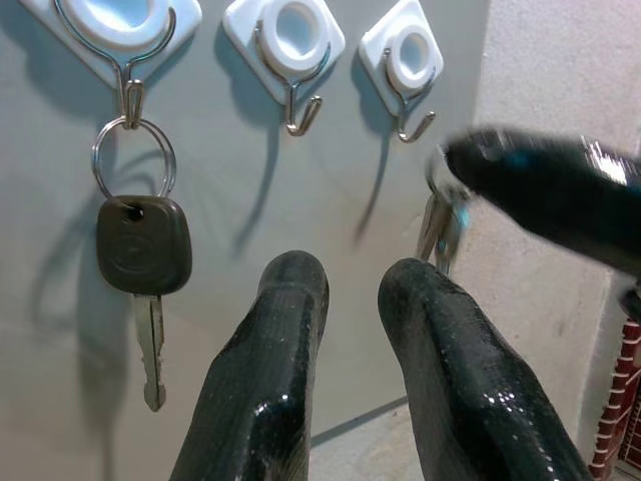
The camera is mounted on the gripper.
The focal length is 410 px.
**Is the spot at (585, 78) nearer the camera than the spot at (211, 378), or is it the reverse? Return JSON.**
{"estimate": "spot at (211, 378)"}

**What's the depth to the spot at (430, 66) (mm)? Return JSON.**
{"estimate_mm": 194}

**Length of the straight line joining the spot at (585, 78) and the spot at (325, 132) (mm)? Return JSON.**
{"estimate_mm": 246}

